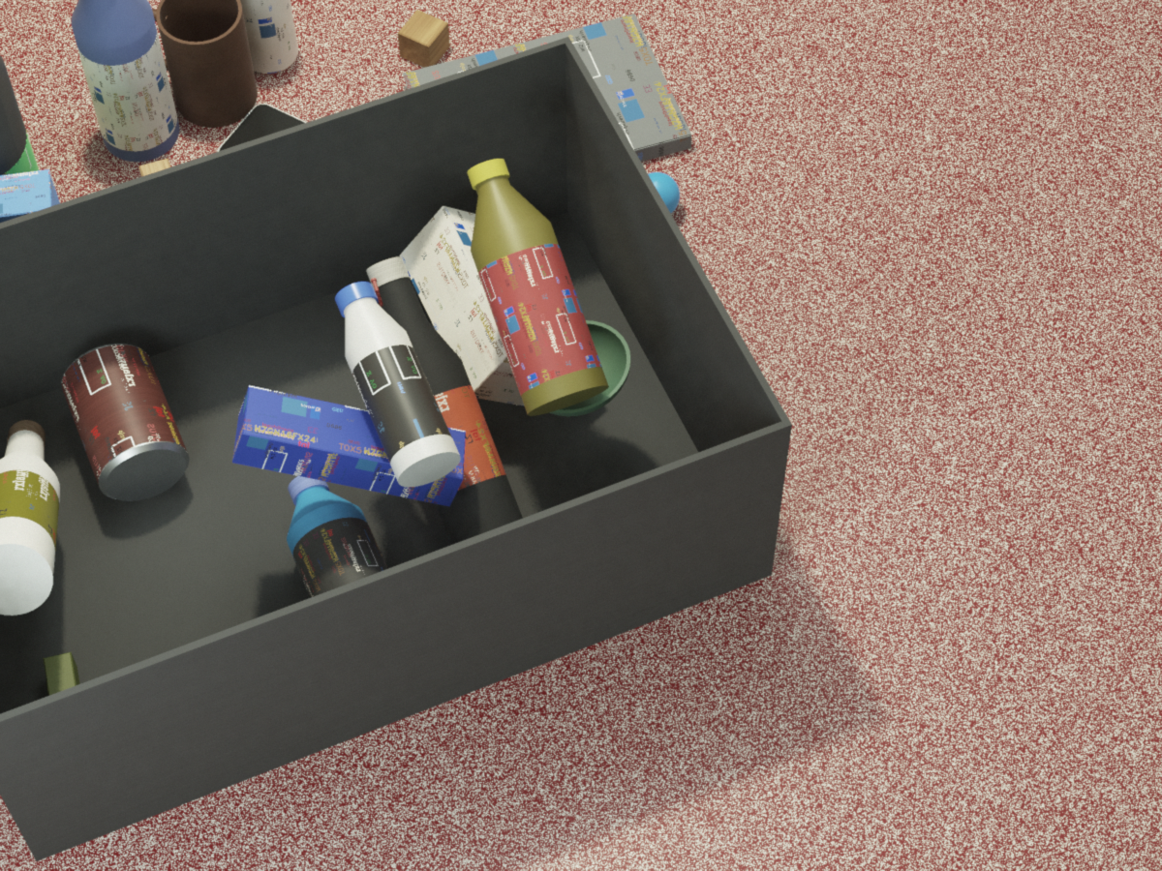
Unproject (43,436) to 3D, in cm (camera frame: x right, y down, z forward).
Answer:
(-43.4, 0.1, 185.7)

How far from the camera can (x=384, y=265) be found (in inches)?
71.05

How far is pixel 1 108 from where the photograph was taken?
1.79 metres

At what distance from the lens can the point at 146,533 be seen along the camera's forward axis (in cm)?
183.4

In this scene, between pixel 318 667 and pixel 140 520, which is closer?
pixel 318 667

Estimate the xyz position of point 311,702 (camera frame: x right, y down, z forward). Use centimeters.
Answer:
(-19.5, 19.3, 166.6)

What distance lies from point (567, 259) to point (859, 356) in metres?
0.26

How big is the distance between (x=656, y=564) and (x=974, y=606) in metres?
0.27

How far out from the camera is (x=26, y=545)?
165.7 cm

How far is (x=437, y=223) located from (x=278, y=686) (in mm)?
442

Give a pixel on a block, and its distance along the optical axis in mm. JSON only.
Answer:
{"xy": [423, 39], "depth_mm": 2074}

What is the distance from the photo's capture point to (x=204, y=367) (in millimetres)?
1920

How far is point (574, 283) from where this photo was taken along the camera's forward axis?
6.448ft

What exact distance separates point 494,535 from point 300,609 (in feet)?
0.46

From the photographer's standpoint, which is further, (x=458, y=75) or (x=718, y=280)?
(x=718, y=280)

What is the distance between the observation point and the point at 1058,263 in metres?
1.98

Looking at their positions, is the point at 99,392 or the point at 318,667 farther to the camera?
the point at 99,392

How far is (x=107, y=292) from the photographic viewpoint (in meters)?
1.84
